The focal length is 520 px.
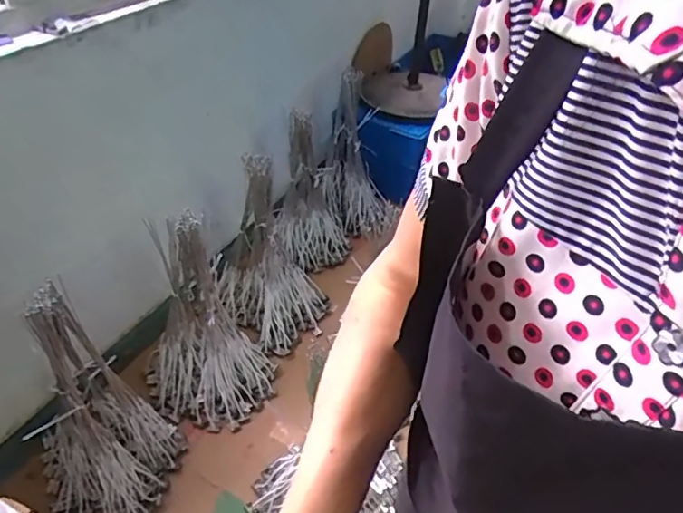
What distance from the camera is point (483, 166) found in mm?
245

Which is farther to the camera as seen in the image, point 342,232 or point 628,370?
point 342,232

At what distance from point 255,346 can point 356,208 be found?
66.6 centimetres

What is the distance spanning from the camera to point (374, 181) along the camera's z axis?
2.127 metres

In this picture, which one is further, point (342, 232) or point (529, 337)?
point (342, 232)

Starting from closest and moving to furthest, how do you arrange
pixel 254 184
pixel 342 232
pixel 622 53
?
pixel 622 53, pixel 254 184, pixel 342 232

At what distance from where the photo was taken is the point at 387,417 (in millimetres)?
389

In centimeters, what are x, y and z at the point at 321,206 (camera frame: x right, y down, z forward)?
(-7.2, -17.7, 184.5)

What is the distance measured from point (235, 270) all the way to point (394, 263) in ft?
4.195

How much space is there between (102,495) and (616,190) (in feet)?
4.626

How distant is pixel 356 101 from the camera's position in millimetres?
1769

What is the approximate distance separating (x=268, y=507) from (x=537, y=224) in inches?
47.60

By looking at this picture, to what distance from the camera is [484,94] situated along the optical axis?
27.5 cm

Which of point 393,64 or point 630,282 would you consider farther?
point 393,64

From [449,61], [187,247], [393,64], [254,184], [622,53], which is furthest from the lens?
[449,61]

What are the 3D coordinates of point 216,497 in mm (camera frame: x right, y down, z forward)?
(-306, 586, 1280)

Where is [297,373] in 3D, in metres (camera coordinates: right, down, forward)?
(-0.130, 0.347, 1.553)

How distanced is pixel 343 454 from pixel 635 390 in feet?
0.719

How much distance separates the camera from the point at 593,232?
0.215m

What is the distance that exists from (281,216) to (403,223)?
1342 mm

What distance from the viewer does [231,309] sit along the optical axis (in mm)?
1665

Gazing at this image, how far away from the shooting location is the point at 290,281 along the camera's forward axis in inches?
66.07

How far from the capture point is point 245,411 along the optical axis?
4.782 feet
